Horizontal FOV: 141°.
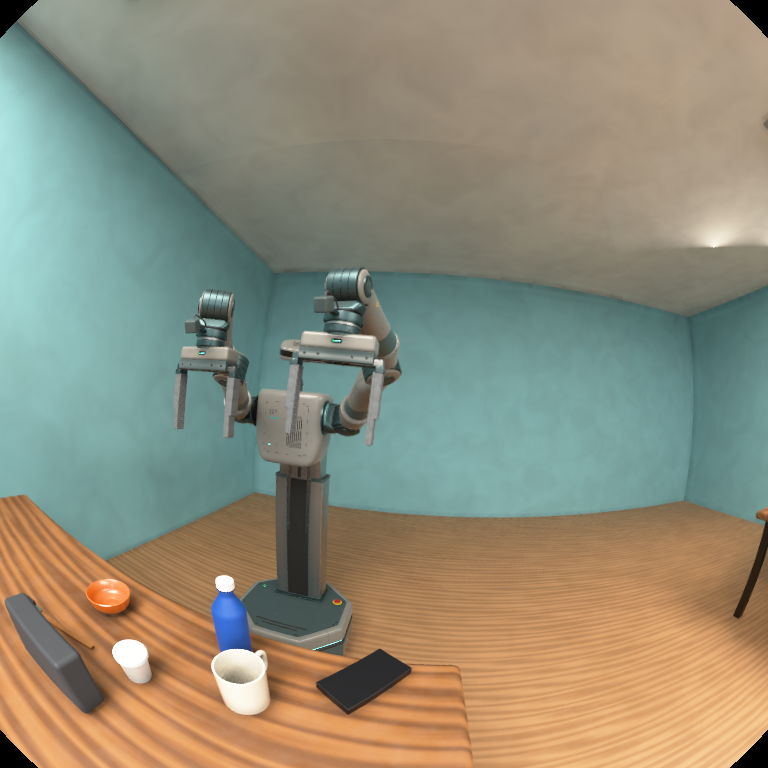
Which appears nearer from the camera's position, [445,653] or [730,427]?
[445,653]

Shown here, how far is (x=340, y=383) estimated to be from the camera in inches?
147.76

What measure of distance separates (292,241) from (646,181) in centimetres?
341.1

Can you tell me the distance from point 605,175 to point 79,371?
3.757 metres

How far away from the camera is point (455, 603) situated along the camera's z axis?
1665mm

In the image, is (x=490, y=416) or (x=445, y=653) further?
(x=490, y=416)

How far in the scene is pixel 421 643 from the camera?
1.262 metres

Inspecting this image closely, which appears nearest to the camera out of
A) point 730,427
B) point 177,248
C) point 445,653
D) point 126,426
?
point 445,653

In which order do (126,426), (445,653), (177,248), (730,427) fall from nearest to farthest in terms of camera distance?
1. (445,653)
2. (126,426)
3. (177,248)
4. (730,427)

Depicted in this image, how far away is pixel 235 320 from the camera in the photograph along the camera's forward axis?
3142 millimetres

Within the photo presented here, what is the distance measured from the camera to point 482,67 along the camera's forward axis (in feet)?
3.090

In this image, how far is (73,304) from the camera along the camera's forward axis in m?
1.157

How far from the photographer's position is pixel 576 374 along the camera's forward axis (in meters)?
3.480

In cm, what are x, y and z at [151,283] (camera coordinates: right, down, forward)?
(-177.5, -76.7, 183.0)

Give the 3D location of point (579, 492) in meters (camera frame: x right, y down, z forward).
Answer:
(2.554, 1.418, 3.346)

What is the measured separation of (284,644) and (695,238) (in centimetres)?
391.3

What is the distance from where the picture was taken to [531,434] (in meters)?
3.483

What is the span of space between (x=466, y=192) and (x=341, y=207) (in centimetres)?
109.5

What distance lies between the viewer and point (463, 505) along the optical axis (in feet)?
11.456

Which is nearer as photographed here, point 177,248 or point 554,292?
point 177,248

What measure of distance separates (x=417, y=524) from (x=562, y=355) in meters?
2.724

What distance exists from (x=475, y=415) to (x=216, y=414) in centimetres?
290.0

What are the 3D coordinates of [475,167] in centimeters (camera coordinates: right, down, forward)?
(65.3, -154.6, 178.5)
